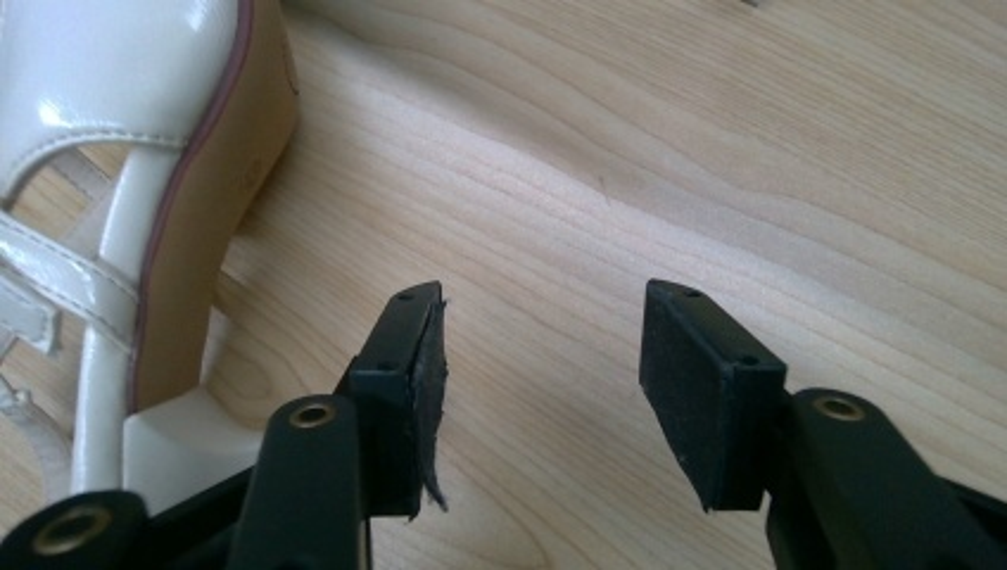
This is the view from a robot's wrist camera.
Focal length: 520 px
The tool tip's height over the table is 4 cm.
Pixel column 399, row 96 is 0 cm above the table.
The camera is 15 cm above the table.
